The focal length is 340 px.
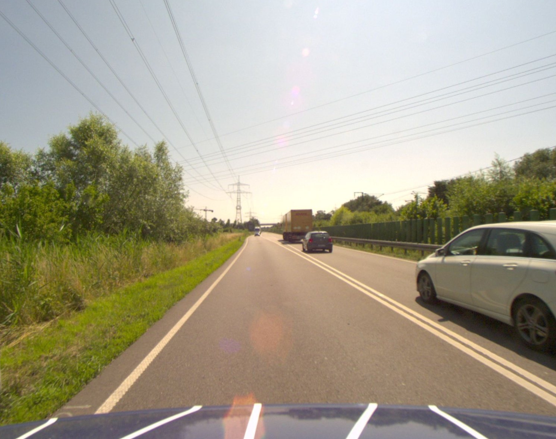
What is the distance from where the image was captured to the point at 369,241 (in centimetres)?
2455

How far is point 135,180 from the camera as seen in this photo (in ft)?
55.6

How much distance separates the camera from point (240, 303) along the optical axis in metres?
7.76

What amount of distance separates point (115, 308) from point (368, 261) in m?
12.8

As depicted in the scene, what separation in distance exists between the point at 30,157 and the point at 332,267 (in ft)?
50.1

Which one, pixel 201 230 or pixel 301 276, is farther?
pixel 201 230

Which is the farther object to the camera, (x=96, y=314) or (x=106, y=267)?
(x=106, y=267)

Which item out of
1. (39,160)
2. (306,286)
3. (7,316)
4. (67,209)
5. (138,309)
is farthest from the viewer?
(39,160)

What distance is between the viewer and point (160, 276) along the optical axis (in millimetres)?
12410

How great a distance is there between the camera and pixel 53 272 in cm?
769

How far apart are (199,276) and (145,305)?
449 cm

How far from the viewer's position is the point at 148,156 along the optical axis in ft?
80.4

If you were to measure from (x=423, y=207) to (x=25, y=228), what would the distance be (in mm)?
22244

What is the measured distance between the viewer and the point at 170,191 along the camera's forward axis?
22.0 metres

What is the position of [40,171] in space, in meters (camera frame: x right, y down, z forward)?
(-11.71, -2.31, 16.09)

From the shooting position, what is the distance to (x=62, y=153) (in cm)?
1590

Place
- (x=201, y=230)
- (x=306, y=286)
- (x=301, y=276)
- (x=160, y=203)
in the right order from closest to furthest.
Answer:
(x=306, y=286), (x=301, y=276), (x=160, y=203), (x=201, y=230)

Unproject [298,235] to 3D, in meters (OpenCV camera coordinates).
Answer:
(2.15, 1.89, 39.45)

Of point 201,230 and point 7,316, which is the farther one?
point 201,230

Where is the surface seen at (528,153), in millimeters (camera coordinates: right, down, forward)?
(46158, -12072, 66937)

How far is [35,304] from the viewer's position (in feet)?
18.1

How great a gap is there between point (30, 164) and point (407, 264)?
18.0m

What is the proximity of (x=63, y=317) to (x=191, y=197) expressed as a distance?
22016 millimetres
